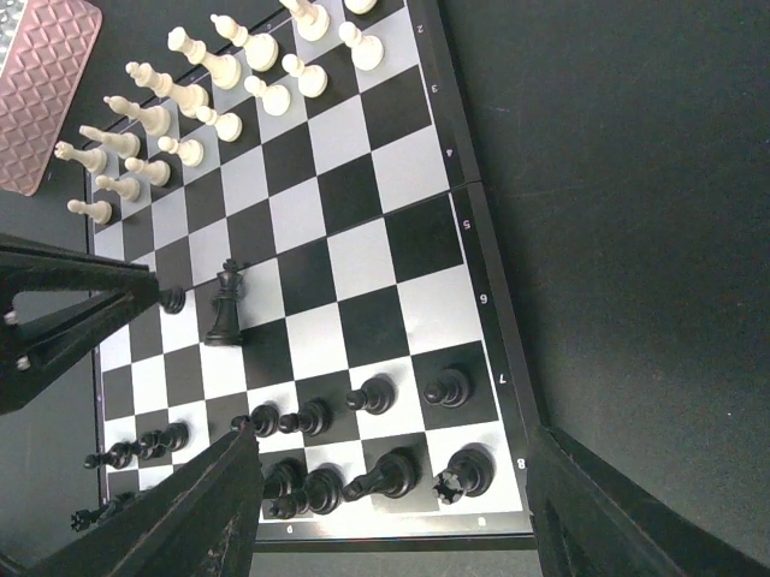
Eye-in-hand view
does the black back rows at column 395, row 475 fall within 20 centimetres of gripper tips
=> yes
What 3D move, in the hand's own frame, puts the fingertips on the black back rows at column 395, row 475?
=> right 0.2 centimetres, then down 7.6 centimetres, then forward 6.4 centimetres
